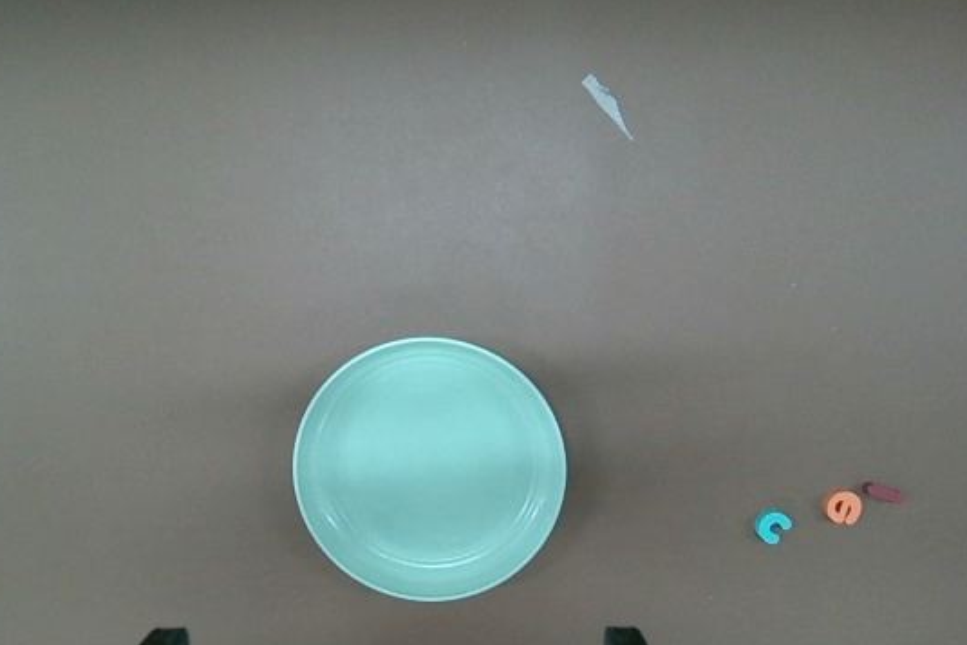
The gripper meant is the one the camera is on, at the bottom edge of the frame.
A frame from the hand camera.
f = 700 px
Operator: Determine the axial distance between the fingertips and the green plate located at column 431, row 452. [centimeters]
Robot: About 36 cm.
